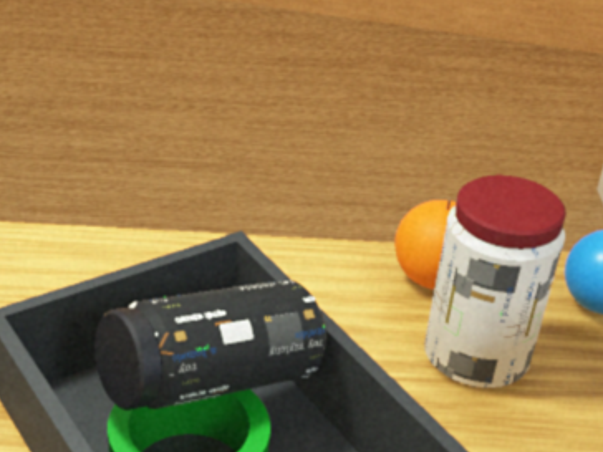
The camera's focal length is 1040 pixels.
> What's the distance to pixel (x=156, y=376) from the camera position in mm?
592 millimetres
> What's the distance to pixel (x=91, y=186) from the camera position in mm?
2671 millimetres
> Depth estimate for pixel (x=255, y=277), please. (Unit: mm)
755 millimetres
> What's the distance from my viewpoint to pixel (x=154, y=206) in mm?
2615 millimetres
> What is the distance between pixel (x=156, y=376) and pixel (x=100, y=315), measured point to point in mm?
147 millimetres
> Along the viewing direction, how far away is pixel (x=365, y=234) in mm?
2576 millimetres
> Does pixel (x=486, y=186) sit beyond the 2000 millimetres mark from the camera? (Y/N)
N
